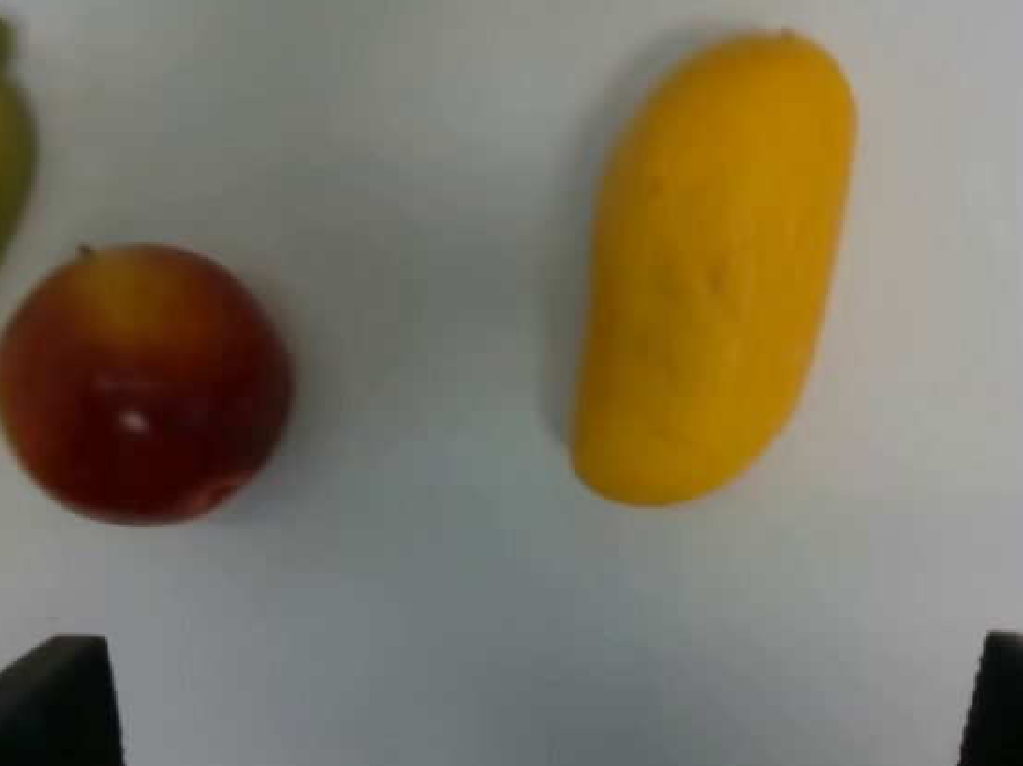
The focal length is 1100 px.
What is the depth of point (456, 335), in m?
0.333
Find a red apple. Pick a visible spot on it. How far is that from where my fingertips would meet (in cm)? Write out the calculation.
Where the fingertips would meet: at (555, 732), depth ≈ 12.0 cm
Red apple: at (144, 383), depth ≈ 26.5 cm
Ahead = object depth − fingertip depth = 26.5 − 12.0 = 14.5 cm
Right of the fingertips ≈ -9.2 cm
Down from the fingertips ≈ -4.6 cm
Distance = √(ahead² + right² + down²) = √(14.5² + (-9.2)² + (-4.6)²) = 17.8 cm
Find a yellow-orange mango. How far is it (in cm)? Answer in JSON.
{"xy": [713, 267], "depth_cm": 25.5}
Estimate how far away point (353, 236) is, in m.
0.334
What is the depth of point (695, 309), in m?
0.259
